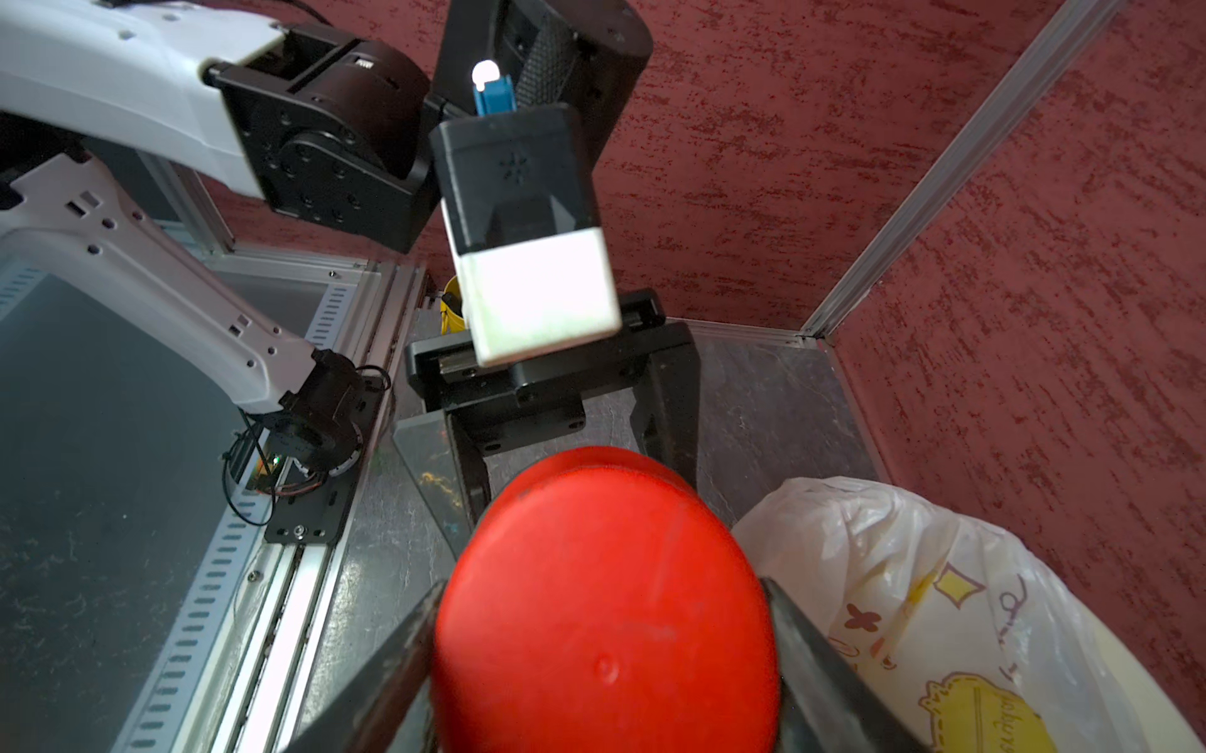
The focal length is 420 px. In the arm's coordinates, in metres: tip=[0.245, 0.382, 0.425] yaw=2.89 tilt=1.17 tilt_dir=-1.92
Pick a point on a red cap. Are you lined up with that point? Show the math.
Red cap: pixel (605, 636)
Where the gripper would land if lowered vertically: (598, 609)
Gap right in the picture: about -0.004 m
Gap up in the picture: about -0.008 m
Picture right, in the arm's axes = (cos(yaw), sin(yaw)) = (cos(2.89), sin(2.89)) = (-0.969, 0.249)
Picture up, in the arm's axes = (-sin(yaw), cos(yaw)) = (-0.249, -0.969)
Move = gap right * picture right + gap up * picture up = -0.004 * (-0.969, 0.249) + (-0.008) * (-0.249, -0.969) = (0.006, 0.007) m
New position = tip + move = (0.245, 0.382) + (0.006, 0.007) = (0.251, 0.389) m
Length of the move = sqrt(0.006^2 + 0.007^2) = 0.009 m
Lined up (within 0.02 m)? 0.009 < 0.02, so yes
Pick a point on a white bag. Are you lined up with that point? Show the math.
White bag: pixel (952, 620)
Where the gripper would land if lowered vertically: (598, 609)
Gap right in the picture: about 0.245 m
Gap up in the picture: about 0.033 m, ignoring height (the point only appears below the landing spot because of the viewpoint)
Picture right, in the arm's axes = (cos(yaw), sin(yaw)) = (cos(2.89), sin(2.89)) = (-0.969, 0.249)
Picture up, in the arm's axes = (-sin(yaw), cos(yaw)) = (-0.249, -0.969)
Move = gap right * picture right + gap up * picture up = 0.245 * (-0.969, 0.249) + 0.033 * (-0.249, -0.969) = (-0.246, 0.029) m
New position = tip + move = (0.245, 0.382) + (-0.246, 0.029) = (-0.001, 0.411) m
Length of the move = sqrt((-0.246)^2 + 0.029^2) = 0.248 m
Lined up (within 0.02 m)? 0.248 >= 0.02, so no
